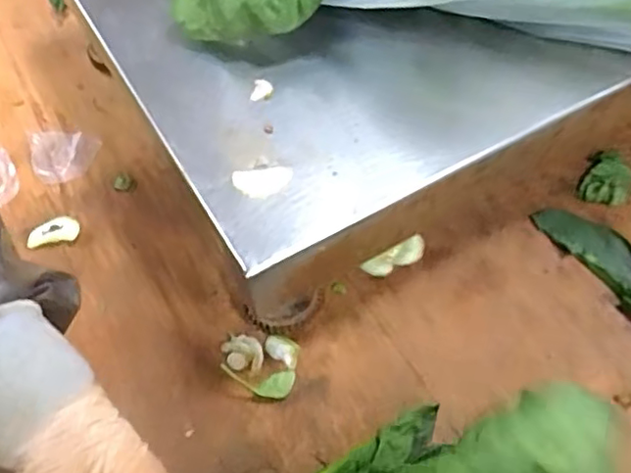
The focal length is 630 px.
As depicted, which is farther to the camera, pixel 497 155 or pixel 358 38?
pixel 358 38

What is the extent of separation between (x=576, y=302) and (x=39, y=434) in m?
0.359

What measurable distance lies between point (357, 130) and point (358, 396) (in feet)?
0.567

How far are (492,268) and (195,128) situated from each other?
0.238 meters

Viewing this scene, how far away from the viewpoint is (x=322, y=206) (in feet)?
1.117

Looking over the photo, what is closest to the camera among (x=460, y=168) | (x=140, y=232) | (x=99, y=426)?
(x=99, y=426)

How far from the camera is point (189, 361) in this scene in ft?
1.421

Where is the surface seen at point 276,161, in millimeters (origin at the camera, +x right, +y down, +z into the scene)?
(-22, -43, 360)

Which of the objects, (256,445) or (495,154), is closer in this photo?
(495,154)

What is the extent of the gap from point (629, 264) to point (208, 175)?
1.028 feet

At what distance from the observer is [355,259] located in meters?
0.361

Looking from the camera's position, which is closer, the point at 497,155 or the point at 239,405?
the point at 497,155

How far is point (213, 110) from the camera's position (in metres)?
0.389

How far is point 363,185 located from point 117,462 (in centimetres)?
19.0

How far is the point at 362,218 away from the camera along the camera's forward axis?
339 millimetres

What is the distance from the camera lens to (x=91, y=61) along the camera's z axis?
589 mm

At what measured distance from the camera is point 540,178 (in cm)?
51.3

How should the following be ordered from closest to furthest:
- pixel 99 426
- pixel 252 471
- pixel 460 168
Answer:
pixel 99 426
pixel 460 168
pixel 252 471

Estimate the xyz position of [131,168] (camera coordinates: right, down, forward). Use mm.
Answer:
(-157, -57, 533)

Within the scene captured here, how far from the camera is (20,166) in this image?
0.526 meters

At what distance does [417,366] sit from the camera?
429 millimetres

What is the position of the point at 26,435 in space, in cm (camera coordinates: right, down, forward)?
(-13.7, 9.4, 29.1)
